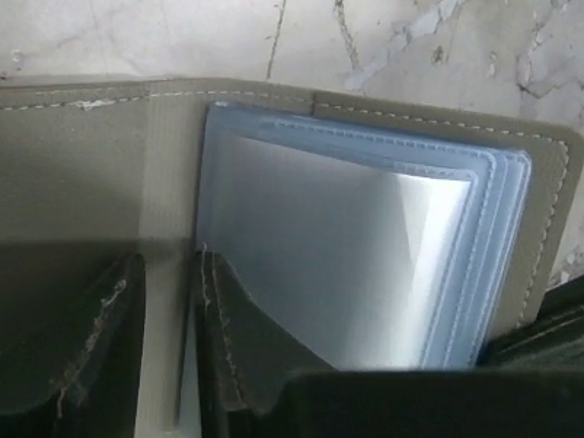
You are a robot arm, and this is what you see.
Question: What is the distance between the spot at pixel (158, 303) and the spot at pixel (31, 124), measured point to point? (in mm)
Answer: about 58 mm

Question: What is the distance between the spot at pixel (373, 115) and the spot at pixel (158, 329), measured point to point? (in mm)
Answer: about 76 mm

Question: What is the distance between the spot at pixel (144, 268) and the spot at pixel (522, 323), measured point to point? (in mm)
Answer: about 89 mm

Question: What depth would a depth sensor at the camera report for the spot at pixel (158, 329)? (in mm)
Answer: about 160 mm

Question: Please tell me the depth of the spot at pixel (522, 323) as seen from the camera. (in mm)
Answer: about 158 mm

